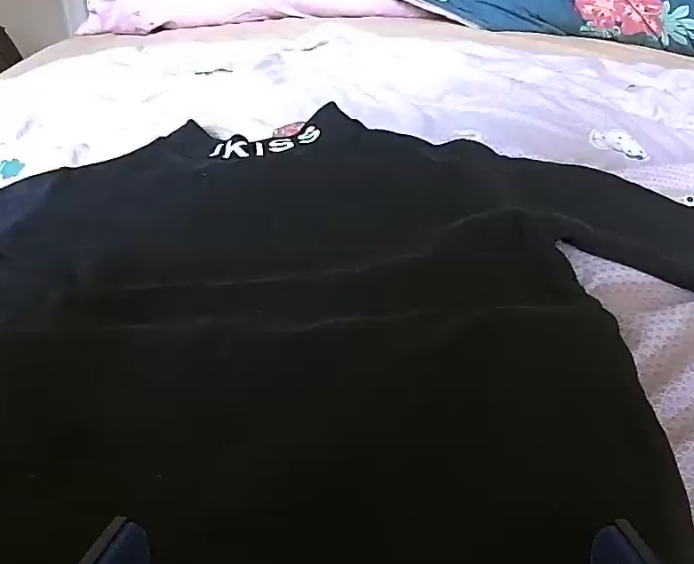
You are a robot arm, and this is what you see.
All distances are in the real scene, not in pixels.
- Give me the direct distance from the point at 650,225 to the point at 435,161.
- 0.161 meters
- Give me the direct distance from the point at 517,240 to the point at 101,17.
- 1.370 meters
- Give me the direct distance from the point at 631,545 to the point at 616,377.
- 0.117 meters
- From the camera's point of view, how much farther is the point at 101,17 than the point at 631,545?
- 1.131 meters
- Tell me which of the point at 517,240 and the point at 616,377 is more distant from the lens.
- The point at 517,240
